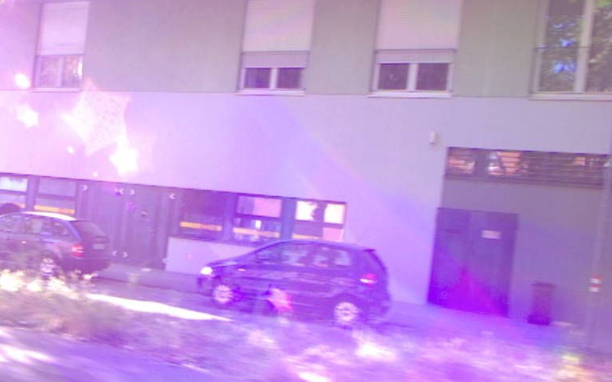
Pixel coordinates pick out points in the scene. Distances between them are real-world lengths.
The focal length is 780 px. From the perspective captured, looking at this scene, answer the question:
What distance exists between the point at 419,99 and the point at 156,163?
25.1ft

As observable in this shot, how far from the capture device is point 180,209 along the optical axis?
22.6m

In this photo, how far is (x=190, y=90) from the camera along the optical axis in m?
22.8

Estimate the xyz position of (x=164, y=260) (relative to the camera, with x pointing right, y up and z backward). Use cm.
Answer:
(-415, -194, -2261)

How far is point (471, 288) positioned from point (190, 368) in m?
13.5

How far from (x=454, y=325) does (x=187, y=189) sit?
29.5 ft

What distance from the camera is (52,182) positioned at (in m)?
24.4

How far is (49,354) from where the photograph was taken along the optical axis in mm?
6563

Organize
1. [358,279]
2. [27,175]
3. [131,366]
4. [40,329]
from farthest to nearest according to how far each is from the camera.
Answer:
[27,175] → [358,279] → [40,329] → [131,366]

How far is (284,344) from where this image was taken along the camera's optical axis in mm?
8702

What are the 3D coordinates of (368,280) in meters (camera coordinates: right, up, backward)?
(1.06, -1.56, -14.50)

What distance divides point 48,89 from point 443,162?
12.8 metres

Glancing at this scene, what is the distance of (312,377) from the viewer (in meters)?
6.95

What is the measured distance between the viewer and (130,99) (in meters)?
23.5

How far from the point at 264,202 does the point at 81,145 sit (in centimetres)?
656

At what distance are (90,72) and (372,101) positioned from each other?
9.11 meters

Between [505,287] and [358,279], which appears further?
[505,287]

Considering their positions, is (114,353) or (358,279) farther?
(358,279)

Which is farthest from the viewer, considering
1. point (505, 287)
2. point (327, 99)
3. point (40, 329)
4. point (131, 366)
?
point (327, 99)

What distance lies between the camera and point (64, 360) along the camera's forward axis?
21.0 feet

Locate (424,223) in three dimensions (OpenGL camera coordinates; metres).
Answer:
(2.82, -0.80, -20.08)

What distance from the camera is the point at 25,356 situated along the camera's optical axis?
636 cm
